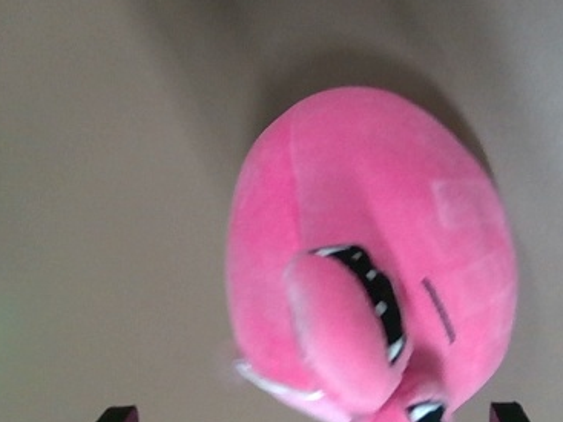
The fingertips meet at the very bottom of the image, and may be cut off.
How far is the plush blob displaced sideways from the gripper fingers? I need it in metres.
Answer: right: 0.017 m
How far ahead, along the approach direction, is the plush blob from the gripper fingers?
(A) 0.068 m
(B) 0.046 m
(C) 0.031 m
Answer: A
